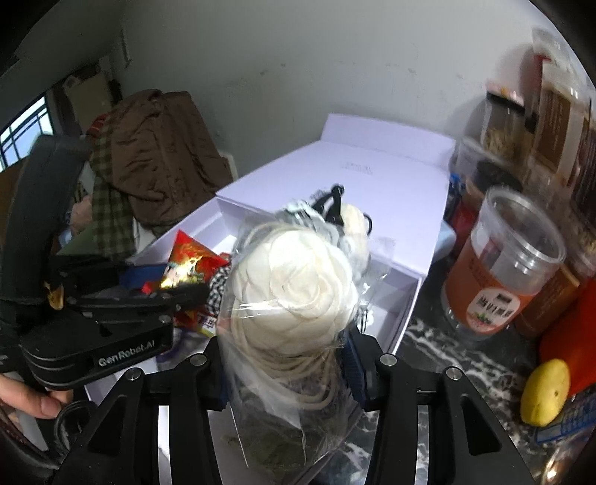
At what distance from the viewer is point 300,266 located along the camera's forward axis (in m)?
0.095

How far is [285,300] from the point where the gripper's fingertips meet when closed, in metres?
0.043

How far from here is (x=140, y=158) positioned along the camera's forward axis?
505 mm

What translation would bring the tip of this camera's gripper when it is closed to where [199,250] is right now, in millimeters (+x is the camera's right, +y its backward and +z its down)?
(-78, -45, -40)

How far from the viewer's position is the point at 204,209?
0.235 meters

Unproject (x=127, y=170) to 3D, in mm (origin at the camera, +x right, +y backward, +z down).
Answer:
(-467, -484, -237)

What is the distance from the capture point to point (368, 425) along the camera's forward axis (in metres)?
0.126

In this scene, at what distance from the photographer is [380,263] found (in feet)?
0.495

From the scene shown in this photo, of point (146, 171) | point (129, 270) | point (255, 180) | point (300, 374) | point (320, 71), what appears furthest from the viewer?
point (146, 171)

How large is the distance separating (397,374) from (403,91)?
1.235ft

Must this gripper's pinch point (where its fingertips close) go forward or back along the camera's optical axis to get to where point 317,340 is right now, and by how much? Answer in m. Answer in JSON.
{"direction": "back", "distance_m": 0.038}

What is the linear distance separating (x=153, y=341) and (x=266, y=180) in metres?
0.208

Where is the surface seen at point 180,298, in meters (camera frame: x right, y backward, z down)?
(-0.075, -0.138, 0.029)

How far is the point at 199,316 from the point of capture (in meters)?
0.167

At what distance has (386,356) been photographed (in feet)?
0.256

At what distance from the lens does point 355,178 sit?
23.9 cm

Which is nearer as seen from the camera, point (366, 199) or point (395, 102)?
point (366, 199)

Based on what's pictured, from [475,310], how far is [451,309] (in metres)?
0.029

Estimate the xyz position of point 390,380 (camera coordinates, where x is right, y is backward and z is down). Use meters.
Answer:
(0.033, -0.065, 0.043)

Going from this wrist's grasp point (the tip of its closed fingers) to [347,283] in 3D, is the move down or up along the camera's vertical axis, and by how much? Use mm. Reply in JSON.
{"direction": "up", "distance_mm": 24}

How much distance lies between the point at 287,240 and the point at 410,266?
0.316 ft

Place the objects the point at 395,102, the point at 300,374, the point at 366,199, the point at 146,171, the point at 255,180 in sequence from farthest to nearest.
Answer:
the point at 146,171, the point at 395,102, the point at 255,180, the point at 366,199, the point at 300,374

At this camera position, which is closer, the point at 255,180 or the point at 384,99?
the point at 255,180

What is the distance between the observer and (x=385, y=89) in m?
0.277

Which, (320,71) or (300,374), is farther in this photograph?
(320,71)

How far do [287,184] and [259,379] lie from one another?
0.657ft

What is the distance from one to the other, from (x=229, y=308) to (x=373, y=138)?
1.104 ft
